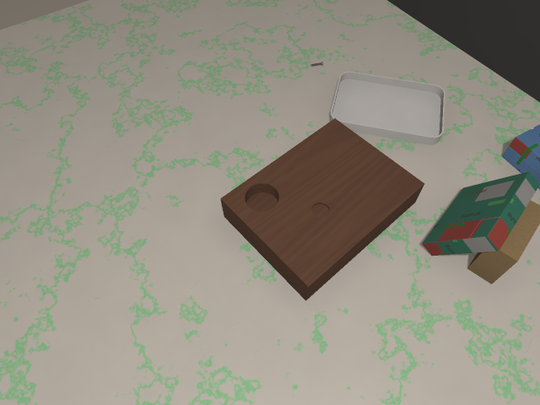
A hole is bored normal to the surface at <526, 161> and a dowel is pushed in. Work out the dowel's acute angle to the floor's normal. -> 90 deg
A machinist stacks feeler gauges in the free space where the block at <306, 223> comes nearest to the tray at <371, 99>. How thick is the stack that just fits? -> 24mm
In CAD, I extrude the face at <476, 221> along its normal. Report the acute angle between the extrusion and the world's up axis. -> 57 deg
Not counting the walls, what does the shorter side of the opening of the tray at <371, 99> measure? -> 114mm
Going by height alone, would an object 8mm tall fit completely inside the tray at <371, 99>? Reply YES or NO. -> YES
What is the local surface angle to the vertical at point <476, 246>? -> 0 deg
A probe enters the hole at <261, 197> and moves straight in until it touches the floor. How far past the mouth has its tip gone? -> 20mm
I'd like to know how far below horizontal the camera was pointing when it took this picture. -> 57 deg
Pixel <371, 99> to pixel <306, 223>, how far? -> 288mm
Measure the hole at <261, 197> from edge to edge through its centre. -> 43mm
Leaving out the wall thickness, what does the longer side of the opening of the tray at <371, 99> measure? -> 165mm
